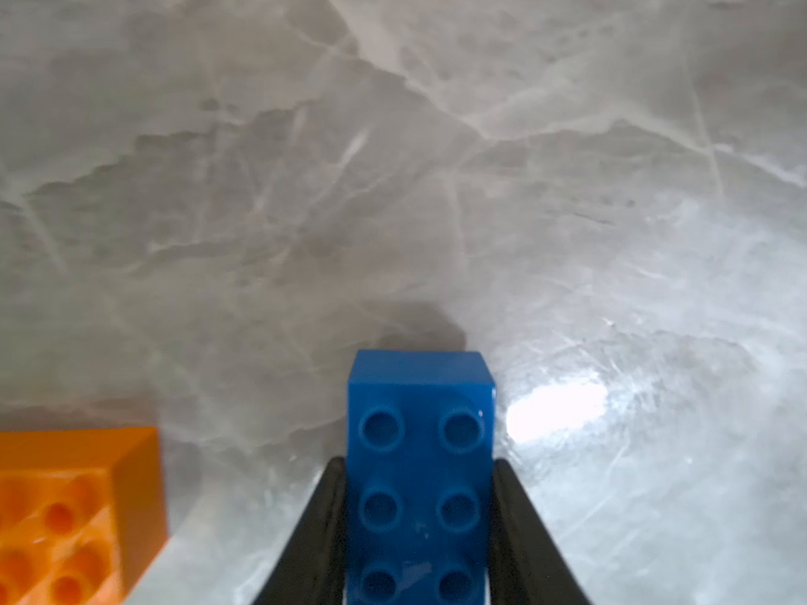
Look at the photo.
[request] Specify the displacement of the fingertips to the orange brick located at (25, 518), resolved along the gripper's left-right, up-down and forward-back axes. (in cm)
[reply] left: 8.8; down: 0.3; back: 0.6
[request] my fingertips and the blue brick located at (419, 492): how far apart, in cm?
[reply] 1.2
